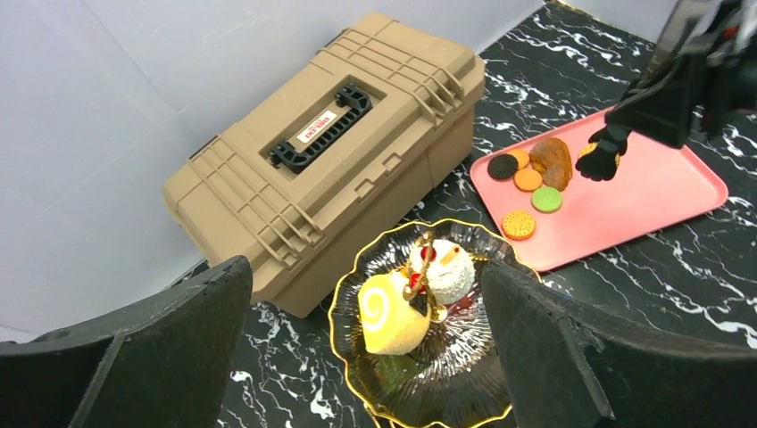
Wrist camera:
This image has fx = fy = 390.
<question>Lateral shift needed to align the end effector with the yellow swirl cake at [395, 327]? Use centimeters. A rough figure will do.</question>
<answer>Right 2cm</answer>
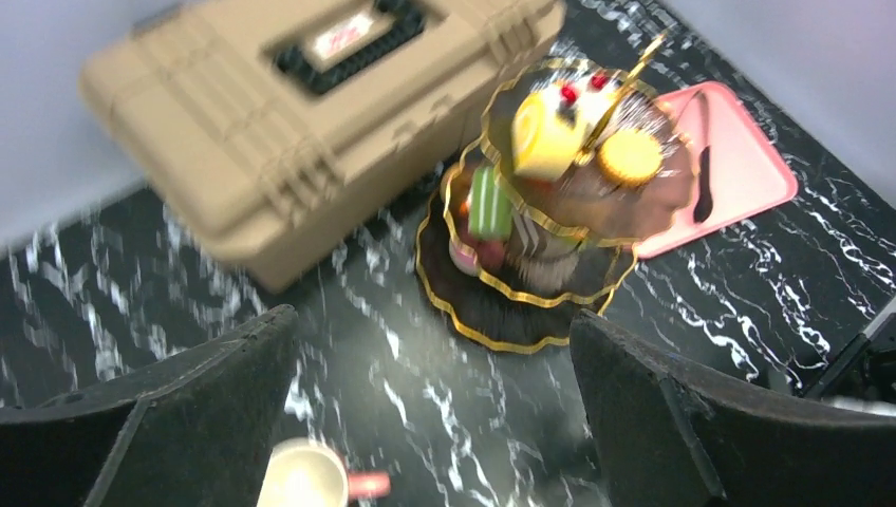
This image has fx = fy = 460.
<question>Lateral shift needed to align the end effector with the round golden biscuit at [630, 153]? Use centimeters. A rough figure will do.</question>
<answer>Right 15cm</answer>
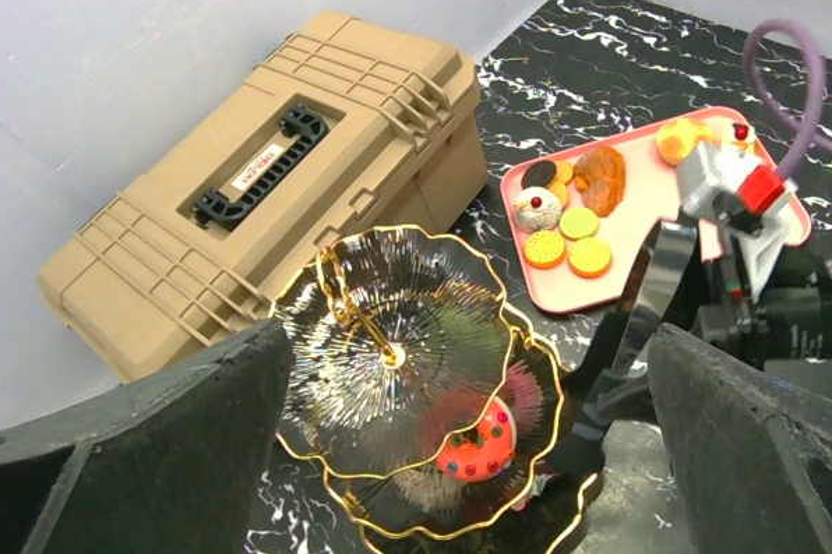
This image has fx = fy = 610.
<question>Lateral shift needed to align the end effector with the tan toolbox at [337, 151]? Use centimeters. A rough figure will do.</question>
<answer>Left 13cm</answer>
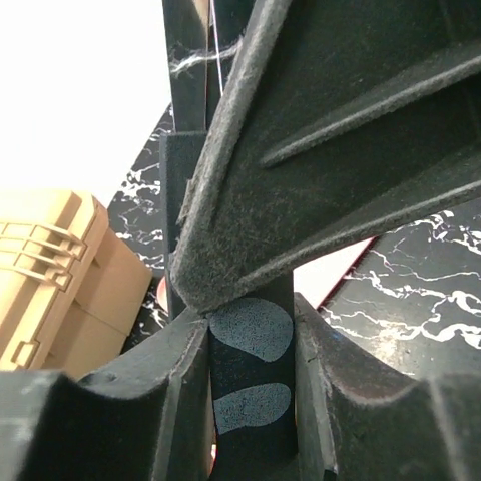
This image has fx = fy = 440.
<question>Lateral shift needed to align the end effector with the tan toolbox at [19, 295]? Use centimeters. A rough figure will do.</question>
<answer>Left 25cm</answer>
